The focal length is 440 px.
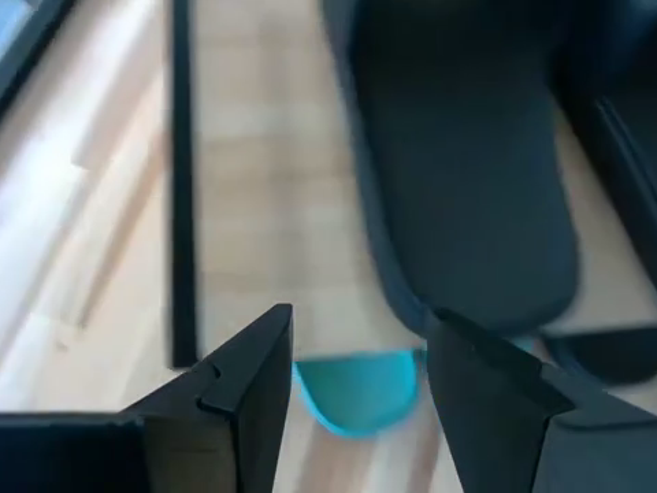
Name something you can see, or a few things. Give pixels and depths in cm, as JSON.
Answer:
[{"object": "black slide", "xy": [460, 178], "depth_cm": 20.8}, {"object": "green slide", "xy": [356, 390], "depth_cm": 30.9}]

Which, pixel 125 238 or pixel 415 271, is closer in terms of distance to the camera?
pixel 415 271

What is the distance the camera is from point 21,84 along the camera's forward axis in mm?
382

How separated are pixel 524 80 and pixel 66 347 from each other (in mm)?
345

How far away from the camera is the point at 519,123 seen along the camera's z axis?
0.22m

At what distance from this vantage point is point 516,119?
220 millimetres

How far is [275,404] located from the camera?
0.268ft

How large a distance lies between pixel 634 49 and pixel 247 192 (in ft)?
0.64

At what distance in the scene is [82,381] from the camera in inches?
12.32

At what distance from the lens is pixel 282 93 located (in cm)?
22.2

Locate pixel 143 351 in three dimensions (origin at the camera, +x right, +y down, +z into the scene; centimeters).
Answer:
(-13.6, 7.7, 32.2)

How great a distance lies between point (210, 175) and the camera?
0.20 m

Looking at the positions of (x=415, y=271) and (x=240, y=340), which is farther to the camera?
(x=415, y=271)

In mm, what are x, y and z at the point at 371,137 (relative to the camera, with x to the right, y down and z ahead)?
(20, -51, 210)

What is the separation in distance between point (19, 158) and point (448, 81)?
1.140 feet

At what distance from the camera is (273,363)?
7.7cm

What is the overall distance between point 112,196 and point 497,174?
0.30 metres

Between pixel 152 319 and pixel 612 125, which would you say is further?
pixel 152 319
